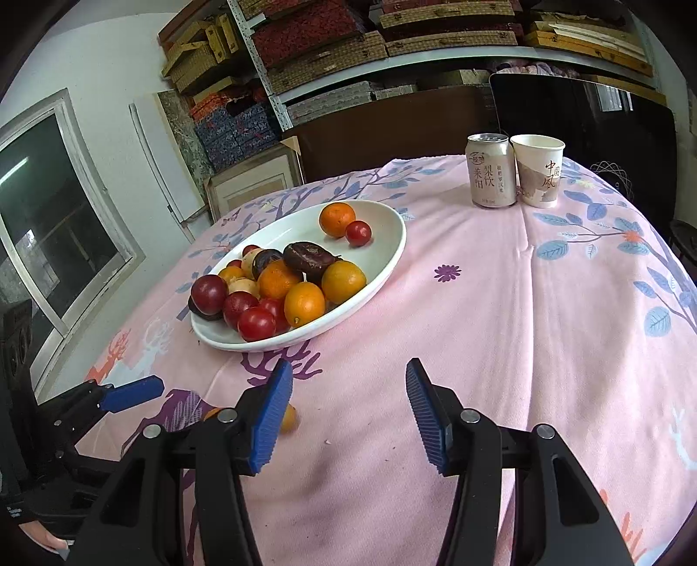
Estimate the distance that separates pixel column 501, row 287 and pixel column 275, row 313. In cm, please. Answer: Roughly 19.2 cm.
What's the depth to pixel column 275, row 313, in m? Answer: Looks like 0.220 m.
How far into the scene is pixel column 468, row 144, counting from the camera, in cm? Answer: 27.1 cm or so.
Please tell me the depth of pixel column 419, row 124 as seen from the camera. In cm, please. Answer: Pixel column 419, row 124 sits about 86.9 cm away.
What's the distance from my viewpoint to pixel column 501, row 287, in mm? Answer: I'd say 200 mm.
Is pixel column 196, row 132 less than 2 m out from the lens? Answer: Yes
